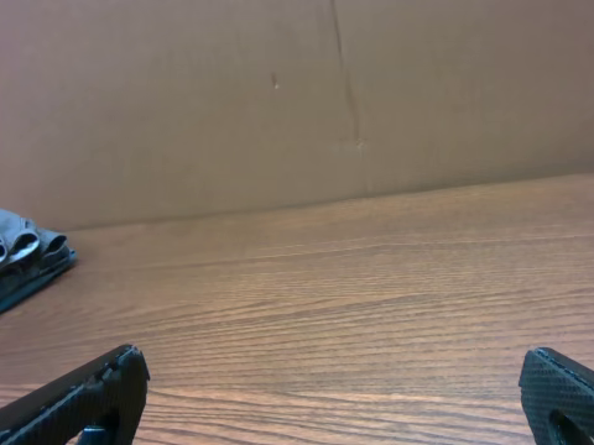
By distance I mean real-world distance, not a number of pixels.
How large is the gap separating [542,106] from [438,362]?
1.291ft

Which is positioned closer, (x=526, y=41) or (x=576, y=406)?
(x=576, y=406)

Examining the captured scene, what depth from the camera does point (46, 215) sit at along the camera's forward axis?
846 mm

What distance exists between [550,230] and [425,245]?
14.0cm

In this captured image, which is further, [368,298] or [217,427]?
[368,298]

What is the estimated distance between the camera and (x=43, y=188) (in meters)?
0.806

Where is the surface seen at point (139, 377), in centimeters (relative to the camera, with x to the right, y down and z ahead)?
(-3.6, 3.6, 9.7)

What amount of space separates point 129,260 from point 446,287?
19.01 inches

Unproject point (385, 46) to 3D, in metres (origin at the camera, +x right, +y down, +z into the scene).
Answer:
(0.116, -0.229, 0.511)

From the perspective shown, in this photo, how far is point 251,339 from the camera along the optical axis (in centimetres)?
40.0

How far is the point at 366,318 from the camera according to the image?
38.3 cm

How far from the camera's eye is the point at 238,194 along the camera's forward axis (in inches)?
27.28

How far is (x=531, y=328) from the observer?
1.034ft

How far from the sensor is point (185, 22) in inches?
21.94

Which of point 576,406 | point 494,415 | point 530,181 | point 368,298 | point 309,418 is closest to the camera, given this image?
point 576,406

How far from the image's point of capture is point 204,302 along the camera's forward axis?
1.588 ft

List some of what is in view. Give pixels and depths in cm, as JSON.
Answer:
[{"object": "cardboard wall", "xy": [337, 99], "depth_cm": 56.3}]

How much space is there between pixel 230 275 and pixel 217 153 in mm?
227
